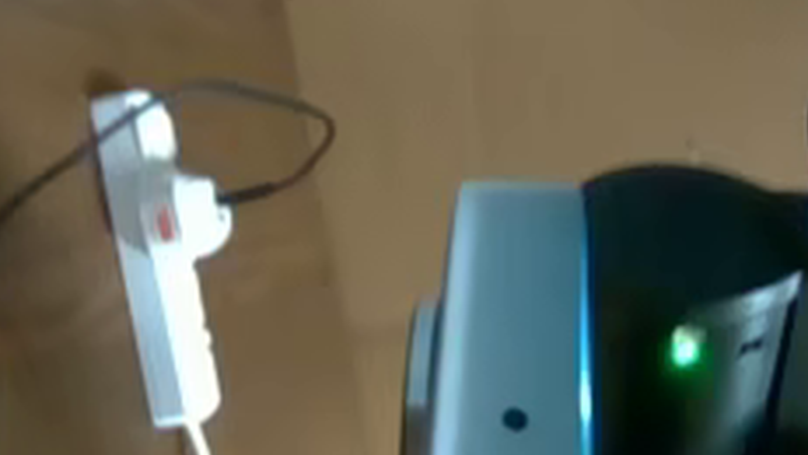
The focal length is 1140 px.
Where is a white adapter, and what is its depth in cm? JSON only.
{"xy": [162, 204], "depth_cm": 68.3}
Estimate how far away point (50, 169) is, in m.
0.641
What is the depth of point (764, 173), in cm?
102.4
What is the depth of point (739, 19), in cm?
102.5
